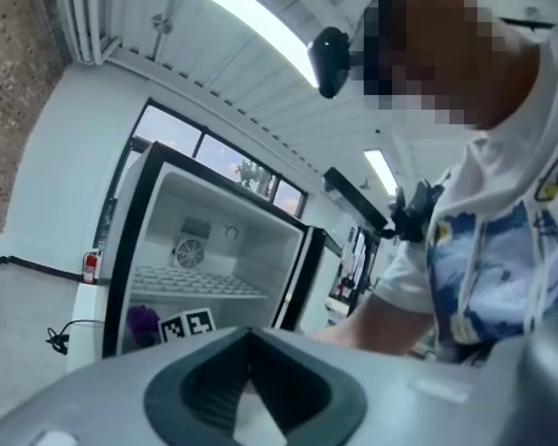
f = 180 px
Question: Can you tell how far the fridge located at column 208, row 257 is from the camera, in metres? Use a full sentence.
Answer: Along the camera's viewing axis, the fridge located at column 208, row 257 is 0.50 m out.

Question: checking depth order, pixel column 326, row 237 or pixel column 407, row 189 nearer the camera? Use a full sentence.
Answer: Looking at pixel column 326, row 237 and pixel column 407, row 189, the camera sits closer to pixel column 326, row 237.

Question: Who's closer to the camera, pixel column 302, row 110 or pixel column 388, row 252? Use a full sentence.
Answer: Checking pixel column 302, row 110 against pixel column 388, row 252, the one with less depth is pixel column 302, row 110.

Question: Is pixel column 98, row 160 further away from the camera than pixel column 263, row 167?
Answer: no

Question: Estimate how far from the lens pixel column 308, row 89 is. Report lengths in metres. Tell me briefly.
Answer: The depth of pixel column 308, row 89 is 1.77 m.

